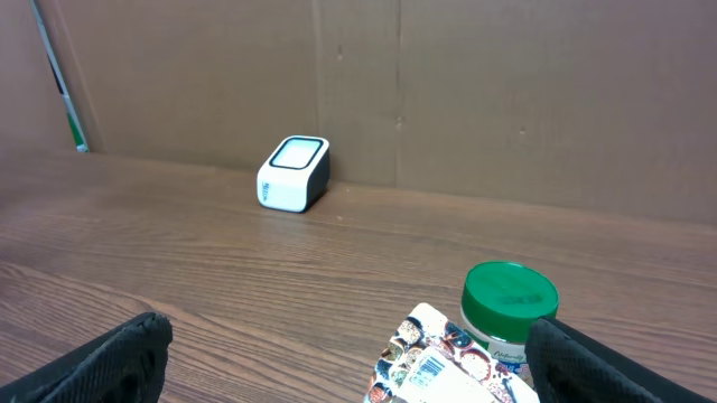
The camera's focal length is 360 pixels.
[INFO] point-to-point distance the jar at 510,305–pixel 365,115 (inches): 17
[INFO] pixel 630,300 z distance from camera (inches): 15
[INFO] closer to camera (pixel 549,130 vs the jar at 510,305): jar at 510,305
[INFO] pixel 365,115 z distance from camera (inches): 25
